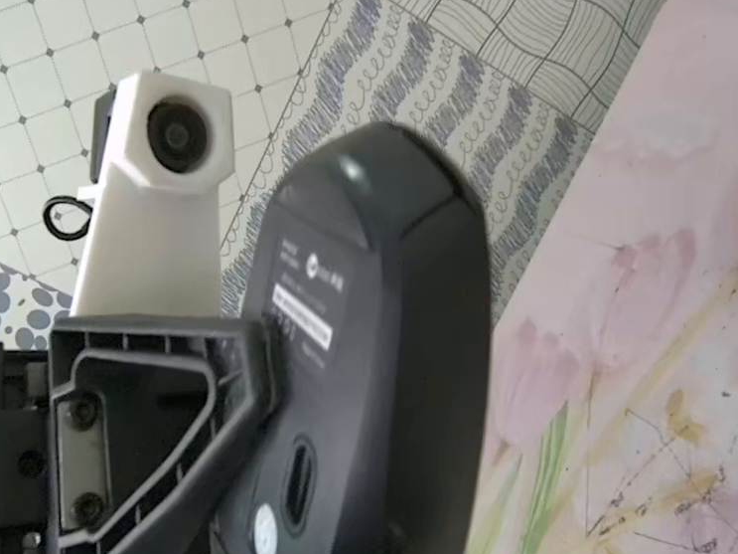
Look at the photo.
The depth of the spot at (x=321, y=193) is 11.0 cm.
When the mouse at (x=363, y=380) and the spot at (x=679, y=216) are compared by camera distance, the farther is the spot at (x=679, y=216).
The camera is separated from the spot at (x=38, y=431) by 17.3 cm.
Of the two, the spot at (x=91, y=459) and the spot at (x=159, y=265), the farther is the spot at (x=159, y=265).
The actual distance between the mouse at (x=363, y=380) and the spot at (x=159, y=265) is close to 12.0 cm.
In this photo, of the spot at (x=367, y=279) and the spot at (x=546, y=446), the one closer to the camera is the spot at (x=367, y=279).
